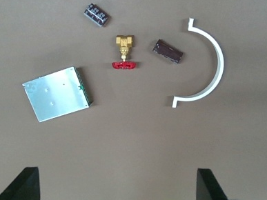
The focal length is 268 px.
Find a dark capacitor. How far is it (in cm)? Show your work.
Location: (97, 14)
Edge pixels: (87, 7), (107, 22)
Size in the image = √((107 − 87)² + (22 − 7)²) = 25 px
Actual size ≈ 5.2 cm
Distance from the camera = focal length × actual size / size in the image = 268 × 5.2 / 25 = 55.7 cm
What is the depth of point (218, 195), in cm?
11.9
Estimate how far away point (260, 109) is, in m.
0.61
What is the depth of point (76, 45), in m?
0.61
